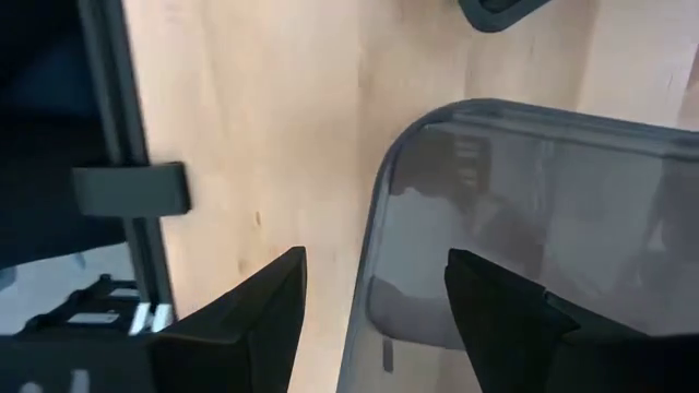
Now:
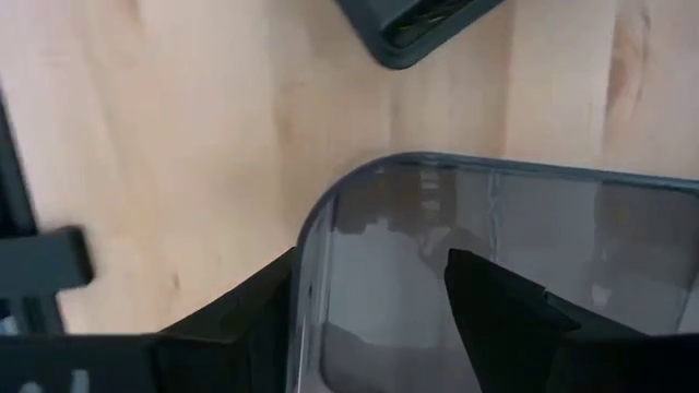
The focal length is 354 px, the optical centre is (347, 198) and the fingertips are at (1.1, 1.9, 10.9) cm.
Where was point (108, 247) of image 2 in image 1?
[205, 182]
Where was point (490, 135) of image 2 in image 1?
[564, 98]
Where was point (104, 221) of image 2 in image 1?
[203, 159]
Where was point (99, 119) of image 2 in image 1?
[208, 70]
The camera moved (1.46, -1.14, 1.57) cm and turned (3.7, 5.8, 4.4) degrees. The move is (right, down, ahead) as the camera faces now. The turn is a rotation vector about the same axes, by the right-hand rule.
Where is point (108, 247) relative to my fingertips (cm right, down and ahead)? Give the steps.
In image 1: (205, 182)
Lens distortion: small
With the camera's turn undone = (205, 182) rotated by (-3.7, -5.8, -4.4) degrees = (162, 218)
Parallax in x = 162 − 108 = 54 px
Pixels from centre = 162 − 347 = -185 px
Depth = (focal length × move right − pixels from centre × move ahead) ÷ parallax = (354 × 1.46 − (-185) × 1.57) ÷ 54 = (516.84 − (-290.45)) ÷ 54 = 807.29 ÷ 54 = 14.9 cm
Right of the camera = (x − centre x) × depth ÷ focal length = (108 − 347) × 14.9 ÷ 354 = -10.1 cm
Down from the camera = (y − centre y) × depth ÷ focal length = (247 − 198) × 14.9 ÷ 354 = 2.1 cm
From the fingertips = (right, down, depth) − fingertips = (-10.1, 2.1, 14.9) − (1.1, 1.9, 10.9) = (-11.2, 0.2, 4.0) cm
Would closing now pinch that exact spot? no
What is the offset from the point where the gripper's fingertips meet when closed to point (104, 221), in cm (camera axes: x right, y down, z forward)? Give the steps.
In image 1: (203, 159)
Lens distortion: small
With the camera's turn undone = (203, 159) rotated by (-3.7, -5.8, -4.4) degrees = (158, 194)
Parallax in x = 158 − 104 = 54 px
Pixels from centre = 158 − 347 = -189 px
Depth = (focal length × move right − pixels from centre × move ahead) ÷ parallax = (354 × 1.46 − (-189) × 1.57) ÷ 54 = (516.84 − (-296.73)) ÷ 54 = 813.57 ÷ 54 = 15.1 cm
Right of the camera = (x − centre x) × depth ÷ focal length = (104 − 347) × 15.1 ÷ 354 = -10.4 cm
Down from the camera = (y − centre y) × depth ÷ focal length = (221 − 198) × 15.1 ÷ 354 = 1.0 cm
From the fingertips = (right, down, depth) − fingertips = (-10.4, 1.0, 15.1) − (1.1, 1.9, 10.9) = (-11.5, -0.9, 4.2) cm
Would closing now pinch that exact spot? no
